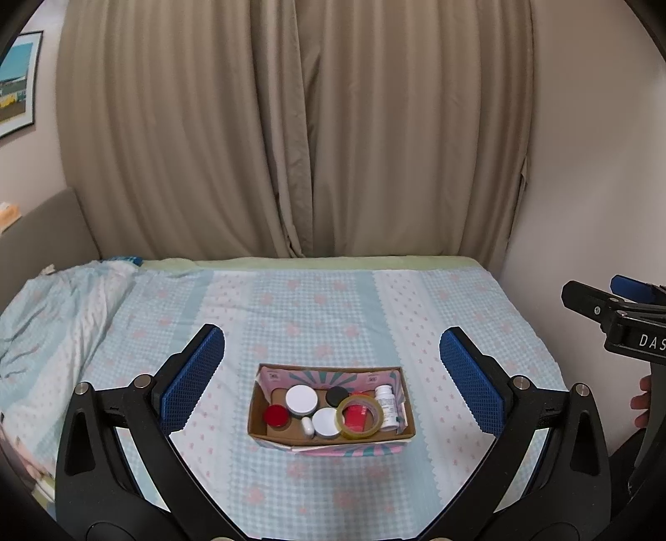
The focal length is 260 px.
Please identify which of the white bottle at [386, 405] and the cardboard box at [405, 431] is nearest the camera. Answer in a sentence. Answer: Between the white bottle at [386, 405] and the cardboard box at [405, 431], the one more in the foreground is the cardboard box.
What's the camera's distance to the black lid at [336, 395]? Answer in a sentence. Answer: Along the camera's viewing axis, the black lid at [336, 395] is 529 millimetres out.
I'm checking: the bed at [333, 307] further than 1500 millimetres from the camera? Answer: Nope
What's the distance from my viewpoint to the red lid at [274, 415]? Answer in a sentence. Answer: The depth of the red lid at [274, 415] is 479 millimetres.
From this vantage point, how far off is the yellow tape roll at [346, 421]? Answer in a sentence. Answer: The z-distance from the camera to the yellow tape roll at [346, 421] is 474 millimetres.
